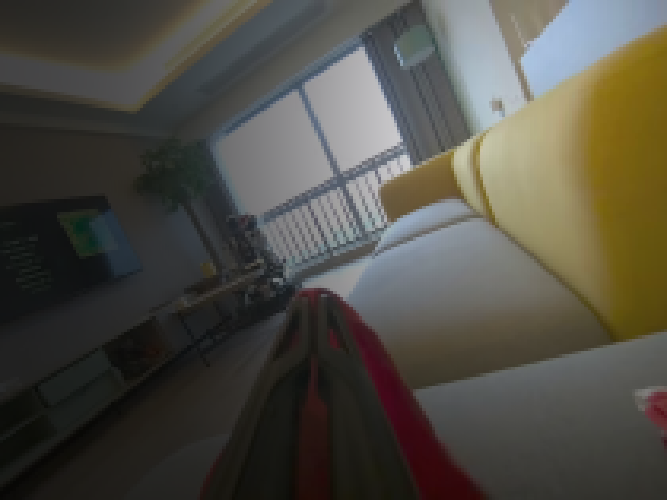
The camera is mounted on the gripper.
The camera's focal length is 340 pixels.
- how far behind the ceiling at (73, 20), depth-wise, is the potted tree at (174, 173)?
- My estimate is 1.21 m.
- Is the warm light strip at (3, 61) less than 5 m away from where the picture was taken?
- yep
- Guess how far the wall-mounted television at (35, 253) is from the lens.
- The camera is 2.20 m from the wall-mounted television at (35, 253).
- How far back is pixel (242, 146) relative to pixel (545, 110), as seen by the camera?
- 3.76 m farther.
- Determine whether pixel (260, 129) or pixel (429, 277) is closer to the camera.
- Looks like pixel (429, 277).
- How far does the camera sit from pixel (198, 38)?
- It's roughly 3.02 m from the lens.
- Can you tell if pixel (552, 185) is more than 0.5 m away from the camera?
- yep
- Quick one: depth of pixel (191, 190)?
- 3.68 m.
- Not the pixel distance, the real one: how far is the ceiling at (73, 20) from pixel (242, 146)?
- It's about 2.22 m.
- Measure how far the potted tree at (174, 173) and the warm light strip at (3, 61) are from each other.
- Roughly 1.52 m.
